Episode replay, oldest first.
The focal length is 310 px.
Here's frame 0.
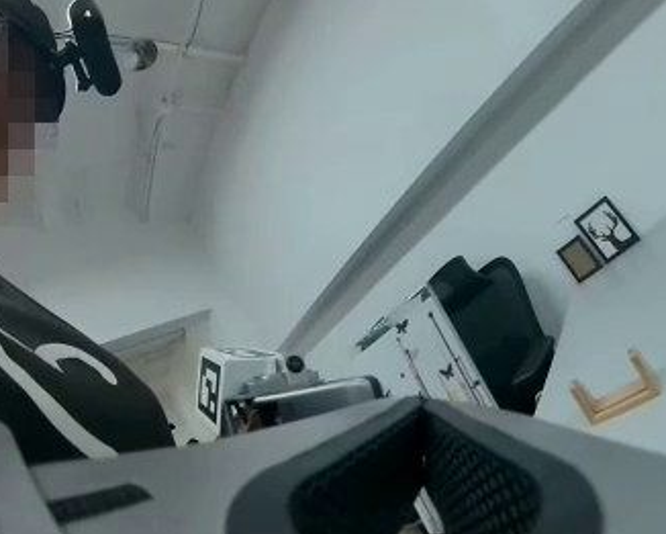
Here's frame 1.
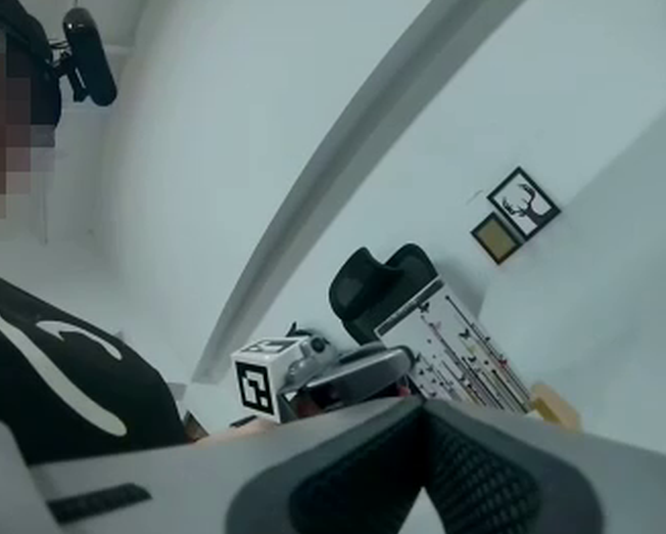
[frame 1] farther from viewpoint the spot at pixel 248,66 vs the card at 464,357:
The spot at pixel 248,66
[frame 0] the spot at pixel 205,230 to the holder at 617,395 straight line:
9.8 ft
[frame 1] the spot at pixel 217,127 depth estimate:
4.3 ft
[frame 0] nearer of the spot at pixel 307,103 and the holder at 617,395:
The holder at 617,395
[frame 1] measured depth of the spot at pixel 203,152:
4.6 ft
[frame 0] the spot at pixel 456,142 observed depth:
3.5 ft
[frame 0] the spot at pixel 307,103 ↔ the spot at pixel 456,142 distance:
2.9 ft
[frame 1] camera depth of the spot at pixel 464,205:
3.1 ft
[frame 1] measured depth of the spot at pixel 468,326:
0.8 ft
